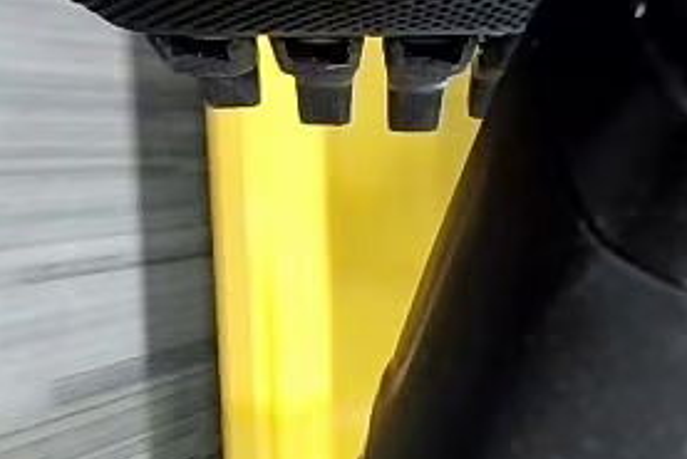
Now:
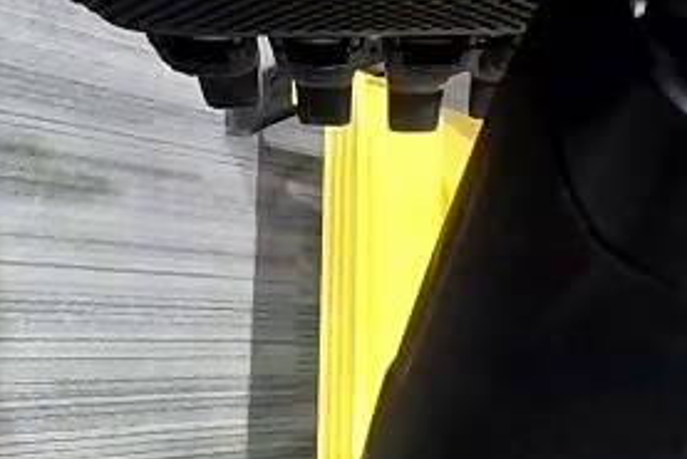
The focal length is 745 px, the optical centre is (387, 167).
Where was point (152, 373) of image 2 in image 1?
[46, 59]
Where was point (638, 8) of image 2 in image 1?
on the gripper
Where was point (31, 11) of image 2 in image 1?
out of view
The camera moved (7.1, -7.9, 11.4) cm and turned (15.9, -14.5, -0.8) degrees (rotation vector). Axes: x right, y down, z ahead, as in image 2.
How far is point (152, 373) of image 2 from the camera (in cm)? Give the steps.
In image 1: (46, 59)
Lens distortion: small
Without the rotation = (46, 59) rotated by (-15.9, 14.5, 0.8) degrees = (256, 265)
Shift in y = 265 - 373 = -108 px
Pixels from centre = 265 - 167 = 98 px
Depth = (focal length · move down - pixels from centre · move ahead) / shift = (745 · (-7.9) - 98 · 11.4) / (-108) = (-5885.5 - 1117.2) / (-108) = -7002.7 / (-108) = 64.8 cm
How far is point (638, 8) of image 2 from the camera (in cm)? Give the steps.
In image 1: it moves with the camera, so can't triangulate
Depth ≈ 5.8 cm
